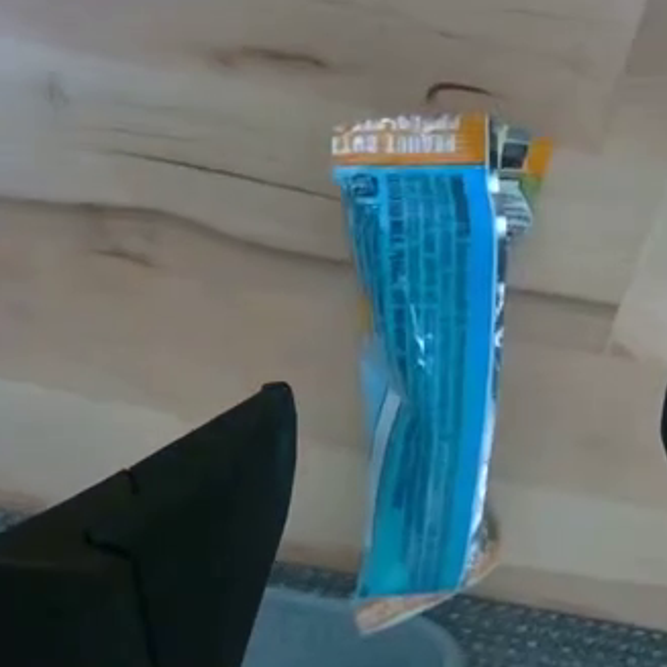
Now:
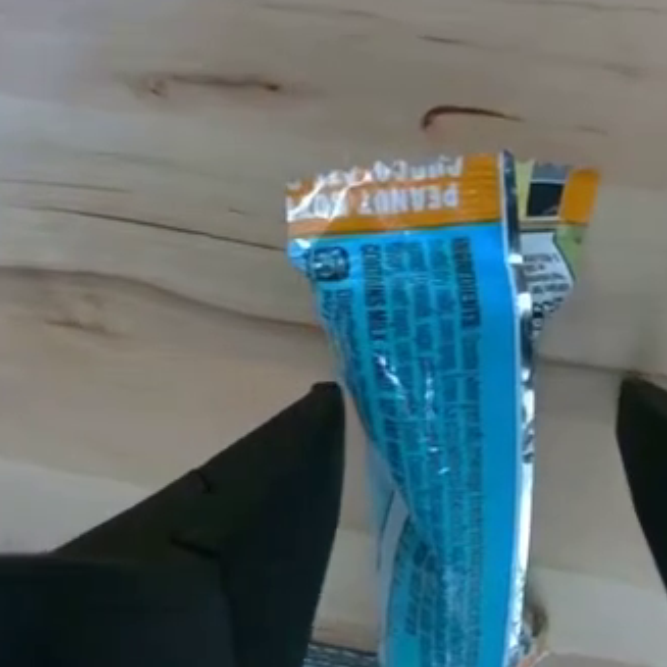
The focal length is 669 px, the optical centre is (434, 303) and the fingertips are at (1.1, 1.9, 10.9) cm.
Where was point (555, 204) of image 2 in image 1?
[521, 160]
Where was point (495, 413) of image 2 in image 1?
[477, 302]
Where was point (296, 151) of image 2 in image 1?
[330, 113]
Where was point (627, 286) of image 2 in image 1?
[571, 229]
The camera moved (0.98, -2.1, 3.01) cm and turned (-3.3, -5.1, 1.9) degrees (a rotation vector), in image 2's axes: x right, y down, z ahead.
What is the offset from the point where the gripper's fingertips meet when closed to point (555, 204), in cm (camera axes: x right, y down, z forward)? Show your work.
Same point in image 1: (521, 160)
Lens distortion: small
Without the rotation = (521, 160) rotated by (3.3, 5.1, -1.9) degrees = (579, 113)
Shift in y = 113 - 204 = -91 px
Pixels from centre = 113 - 303 = -190 px
Depth = (focal length · move down - pixels from centre · move ahead) / shift = (669 · (-2.1) - (-190) · 3.01) / (-91) = (-1404.9 - (-571.9)) / (-91) = -833 / (-91) = 9.2 cm
Right of the camera = (x - centre x) · depth / focal length = (555 - 434) · 9.2 / 669 = 1.7 cm
Down from the camera = (y - centre y) · depth / focal length = (204 - 303) · 9.2 / 669 = -1.4 cm
From the fingertips = (right, down, depth) - fingertips = (1.7, -1.4, 9.2) - (1.1, 1.9, 10.9) = (0.6, -3.3, -1.7) cm
Between the fingers? no
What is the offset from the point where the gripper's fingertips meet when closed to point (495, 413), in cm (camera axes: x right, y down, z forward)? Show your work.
Same point in image 1: (477, 302)
Lens distortion: small
Without the rotation = (477, 302) rotated by (3.3, 5.1, -1.9) degrees = (537, 261)
Shift in y = 261 - 413 = -152 px
Pixels from centre = 261 - 303 = -42 px
Depth = (focal length · move down - pixels from centre · move ahead) / shift = (669 · (-2.1) - (-42) · 3.01) / (-152) = (-1404.9 - (-126.42)) / (-152) = -1278.48 / (-152) = 8.4 cm
Right of the camera = (x - centre x) · depth / focal length = (495 - 434) · 8.4 / 669 = 0.8 cm
Down from the camera = (y - centre y) · depth / focal length = (413 - 303) · 8.4 / 669 = 1.4 cm
From the fingertips = (right, down, depth) - fingertips = (0.8, 1.4, 8.4) - (1.1, 1.9, 10.9) = (-0.3, -0.5, -2.5) cm
Between the fingers? maybe
